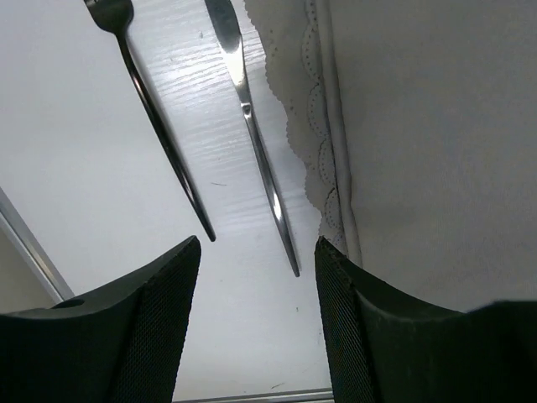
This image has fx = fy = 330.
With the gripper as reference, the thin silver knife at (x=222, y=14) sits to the left.
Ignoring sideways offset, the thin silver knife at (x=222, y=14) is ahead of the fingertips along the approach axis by 0.125 metres.
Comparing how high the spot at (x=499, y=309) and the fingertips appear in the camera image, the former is lower.
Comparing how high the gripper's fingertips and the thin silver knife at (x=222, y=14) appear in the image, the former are lower.
